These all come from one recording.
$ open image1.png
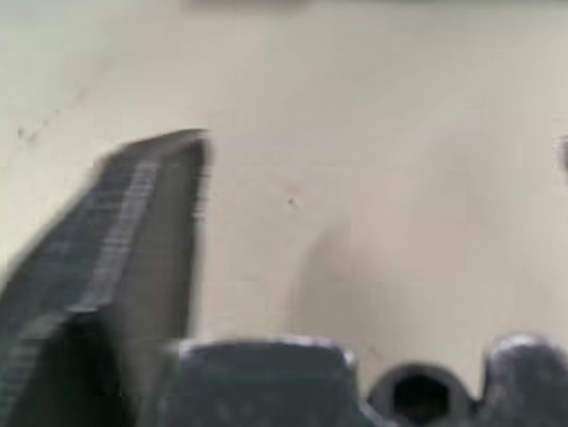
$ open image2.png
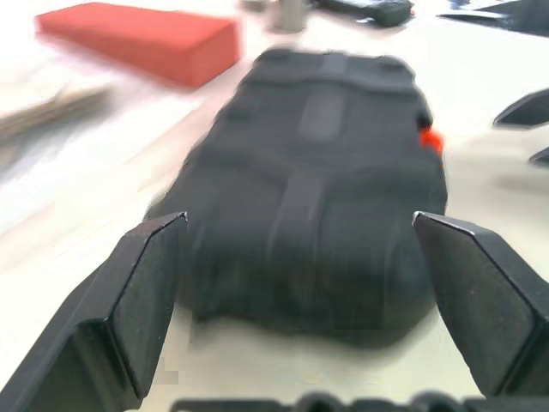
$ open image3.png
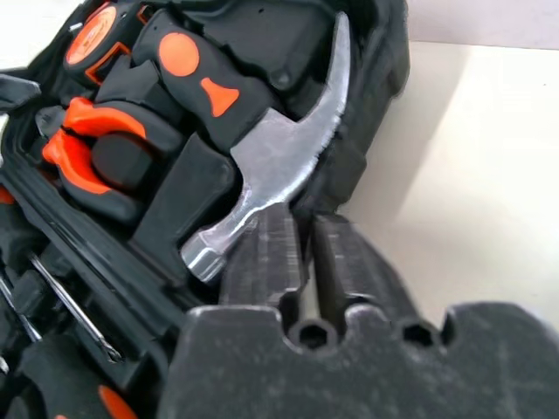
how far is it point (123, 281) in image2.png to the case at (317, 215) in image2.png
0.097 m
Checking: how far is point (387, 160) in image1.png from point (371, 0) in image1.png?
0.050 m
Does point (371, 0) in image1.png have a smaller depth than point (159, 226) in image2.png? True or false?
false
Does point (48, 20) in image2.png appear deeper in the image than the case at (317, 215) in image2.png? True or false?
true
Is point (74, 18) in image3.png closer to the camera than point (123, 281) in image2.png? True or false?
false
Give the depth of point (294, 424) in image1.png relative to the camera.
0.055 m
